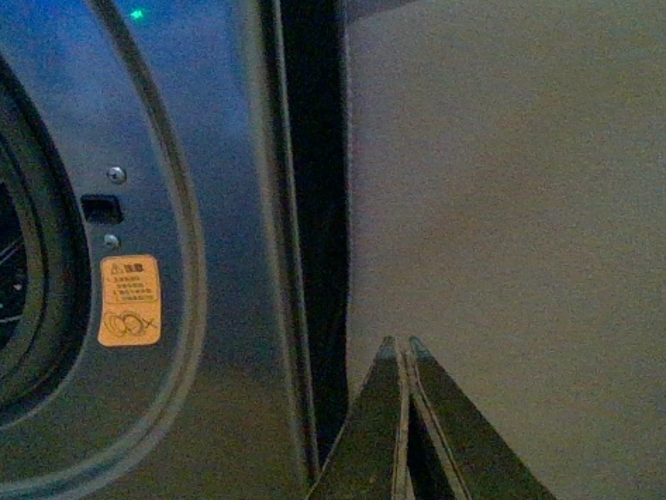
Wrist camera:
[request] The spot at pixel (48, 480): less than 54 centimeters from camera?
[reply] yes
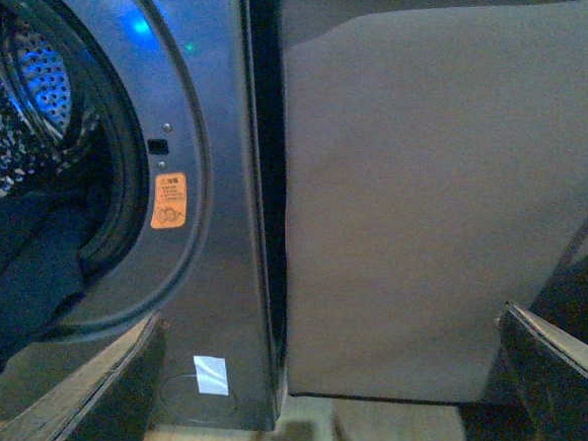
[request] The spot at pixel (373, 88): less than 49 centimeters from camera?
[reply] yes
